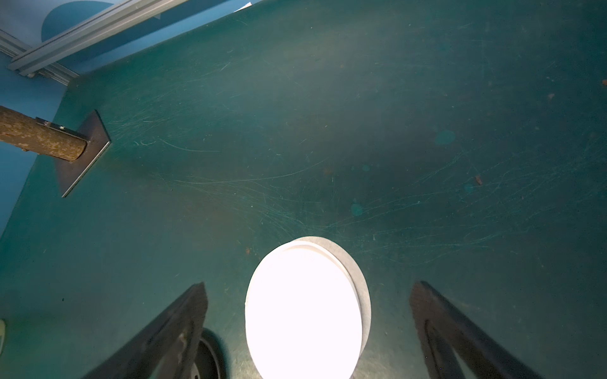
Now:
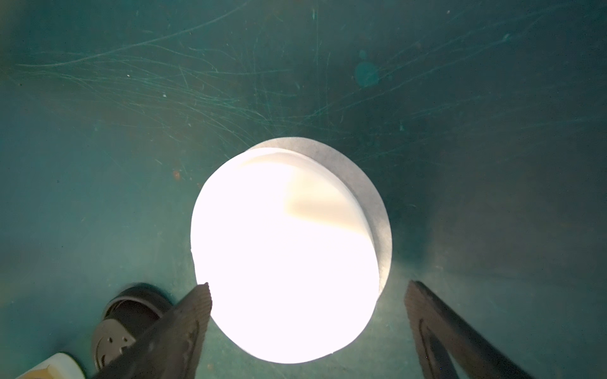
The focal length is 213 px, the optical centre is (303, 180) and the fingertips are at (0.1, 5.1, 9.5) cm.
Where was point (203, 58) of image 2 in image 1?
[276, 191]
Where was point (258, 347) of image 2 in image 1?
out of view
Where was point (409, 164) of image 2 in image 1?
[379, 259]
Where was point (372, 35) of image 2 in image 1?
[359, 192]
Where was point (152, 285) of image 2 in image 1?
[211, 330]
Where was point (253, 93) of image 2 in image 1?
[299, 211]
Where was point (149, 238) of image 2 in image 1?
[218, 293]
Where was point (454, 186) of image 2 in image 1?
[403, 274]
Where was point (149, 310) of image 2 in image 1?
[208, 351]
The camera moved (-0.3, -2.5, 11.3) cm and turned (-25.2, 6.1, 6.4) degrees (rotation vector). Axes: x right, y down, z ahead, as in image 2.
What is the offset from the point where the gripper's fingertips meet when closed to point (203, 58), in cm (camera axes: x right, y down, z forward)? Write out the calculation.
Same point in image 1: (276, 191)
Lens distortion: small
Corrected for the turn = (276, 191) rotated by (25.2, -6.1, -6.4) degrees = (245, 97)
Parallax in x = 245 - 203 = 42 px
Pixels from centre = 245 - 303 = -58 px
Depth = (focal length * move right - pixels from centre * move ahead) / parallax = (213 * (-0.3) - (-58) * 11.3) / 42 = (-63.9 - (-655.4)) / 42 = 591.5 / 42 = 14.1 cm
Right of the camera ~ -6.6 cm
Down from the camera ~ -7.5 cm
Offset = (right, down, depth) - fingertips = (-6.6, -7.5, 14.1) - (0.1, 5.1, 9.5) = (-6.7, -12.6, 4.6) cm
Between the fingers? no
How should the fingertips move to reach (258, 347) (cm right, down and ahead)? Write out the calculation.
Same point in image 1: out of view, so can't triangulate
Estimated depth ~ 14.7 cm
Right of the camera ~ -3.1 cm
Down from the camera ~ 10.8 cm
Offset = (right, down, depth) - fingertips = (-3.1, 10.8, 14.7) - (0.1, 5.1, 9.5) = (-3.2, 5.7, 5.2) cm
Between the fingers? no
